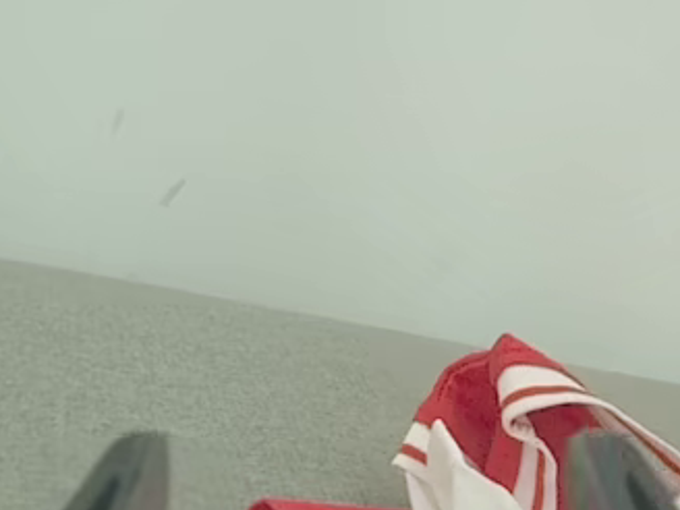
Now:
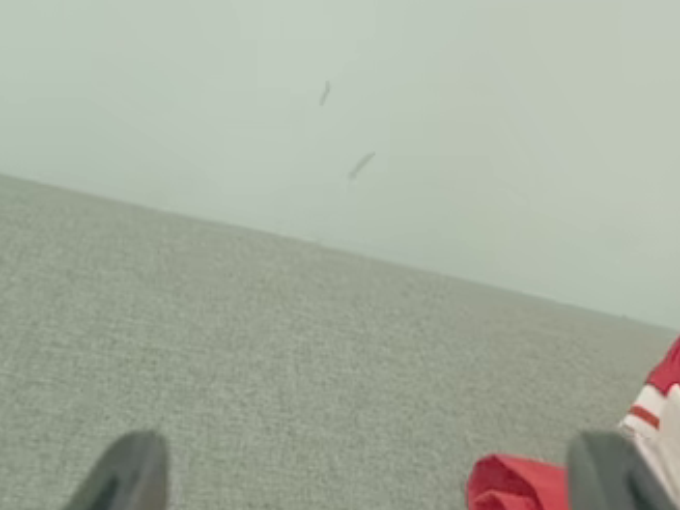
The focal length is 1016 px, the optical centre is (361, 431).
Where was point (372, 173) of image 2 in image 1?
[180, 203]
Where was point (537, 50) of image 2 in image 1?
[340, 75]
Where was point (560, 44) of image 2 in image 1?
[363, 68]
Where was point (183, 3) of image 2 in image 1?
out of view
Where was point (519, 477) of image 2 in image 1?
out of view
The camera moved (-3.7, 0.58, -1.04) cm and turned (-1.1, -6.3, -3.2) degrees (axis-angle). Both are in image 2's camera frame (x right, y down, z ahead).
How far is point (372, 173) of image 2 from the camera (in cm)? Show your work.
Match in image 1: (180, 203)
Lens distortion: small
Without the rotation = (180, 203) rotated by (1.1, 6.3, 3.2) degrees = (306, 179)
Parallax in x = 306 - 372 = -66 px
Pixels from centre = 306 - 361 = -55 px
Depth = (focal length * move right - pixels from centre * move ahead) / parallax = (1016 * (-3.7) - (-55) * (-1.04)) / (-66) = (-3759.2 - 57.2) / (-66) = -3816.4 / (-66) = 57.8 cm
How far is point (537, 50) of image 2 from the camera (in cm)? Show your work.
Match in image 1: (340, 75)
Lens distortion: small
Without the rotation = (340, 75) rotated by (1.1, 6.3, 3.2) degrees = (473, 54)
Parallax in x = 473 - 537 = -64 px
Pixels from centre = 473 - 361 = 112 px
Depth = (focal length * move right - pixels from centre * move ahead) / parallax = (1016 * (-3.7) - 112 * (-1.04)) / (-64) = (-3759.2 - (-116.48)) / (-64) = -3642.72 / (-64) = 56.9 cm
